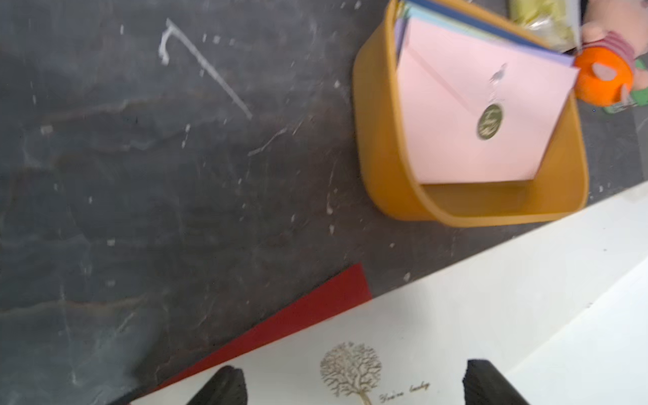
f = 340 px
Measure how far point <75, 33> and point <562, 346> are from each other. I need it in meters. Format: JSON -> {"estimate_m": 0.263}
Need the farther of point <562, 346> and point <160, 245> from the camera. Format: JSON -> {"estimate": "point <160, 245>"}
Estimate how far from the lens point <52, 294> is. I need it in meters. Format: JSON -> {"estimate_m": 0.169}
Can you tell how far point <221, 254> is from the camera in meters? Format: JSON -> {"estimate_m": 0.205}
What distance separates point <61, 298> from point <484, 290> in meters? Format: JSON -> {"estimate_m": 0.189}
